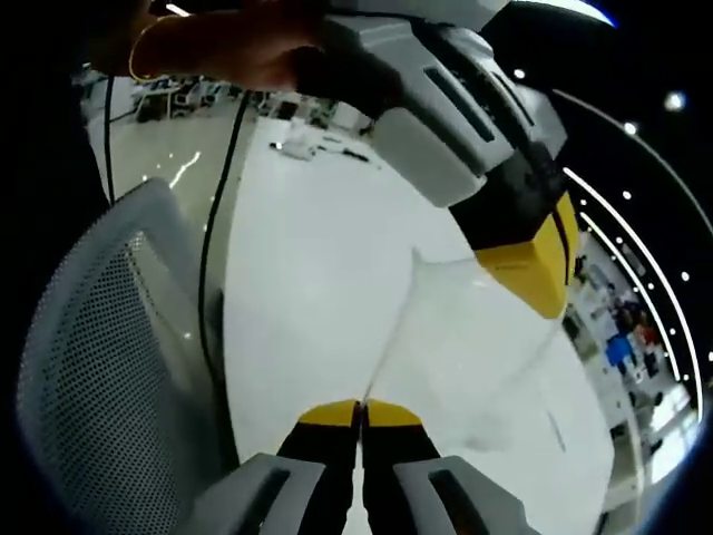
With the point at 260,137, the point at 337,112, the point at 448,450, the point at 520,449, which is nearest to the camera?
the point at 448,450

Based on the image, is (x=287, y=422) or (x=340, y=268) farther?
(x=340, y=268)

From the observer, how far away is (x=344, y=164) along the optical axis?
0.844 m

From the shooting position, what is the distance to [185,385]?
16.8 centimetres

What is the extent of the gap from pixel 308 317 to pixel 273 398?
0.116m

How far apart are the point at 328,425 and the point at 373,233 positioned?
476 mm

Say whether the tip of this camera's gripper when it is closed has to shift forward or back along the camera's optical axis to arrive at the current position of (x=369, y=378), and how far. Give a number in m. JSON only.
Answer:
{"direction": "forward", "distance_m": 0.140}

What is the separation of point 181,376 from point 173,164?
2.827m

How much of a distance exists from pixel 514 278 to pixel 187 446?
259mm

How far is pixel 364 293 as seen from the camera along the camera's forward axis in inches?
14.57

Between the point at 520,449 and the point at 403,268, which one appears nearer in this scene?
the point at 520,449

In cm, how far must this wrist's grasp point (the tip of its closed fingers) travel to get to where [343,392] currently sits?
13.4

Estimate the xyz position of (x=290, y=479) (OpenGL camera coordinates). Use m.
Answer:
(-0.017, -0.049, -0.042)

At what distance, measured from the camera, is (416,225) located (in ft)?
2.211

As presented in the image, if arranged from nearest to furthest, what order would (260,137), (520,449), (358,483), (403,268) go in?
1. (358,483)
2. (520,449)
3. (403,268)
4. (260,137)

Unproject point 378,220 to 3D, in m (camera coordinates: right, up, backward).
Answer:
(0.053, 0.165, -0.583)

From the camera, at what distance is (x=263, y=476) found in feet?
0.140

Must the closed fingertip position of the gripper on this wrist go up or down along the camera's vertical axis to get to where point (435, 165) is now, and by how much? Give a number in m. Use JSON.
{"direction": "up", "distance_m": 0.085}

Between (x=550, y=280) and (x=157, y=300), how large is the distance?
306 millimetres

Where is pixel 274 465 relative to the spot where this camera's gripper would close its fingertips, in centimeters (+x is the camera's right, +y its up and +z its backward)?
(-3.4, 0.7, 8.0)

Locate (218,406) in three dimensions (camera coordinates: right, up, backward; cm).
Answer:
(-13.7, -12.0, -18.2)

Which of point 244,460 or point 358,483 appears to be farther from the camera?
point 358,483

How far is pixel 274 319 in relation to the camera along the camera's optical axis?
0.270m

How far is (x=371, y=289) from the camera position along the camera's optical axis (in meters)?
0.384

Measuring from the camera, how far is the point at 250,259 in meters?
0.316

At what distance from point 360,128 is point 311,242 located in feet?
18.059

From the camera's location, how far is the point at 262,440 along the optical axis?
170 millimetres
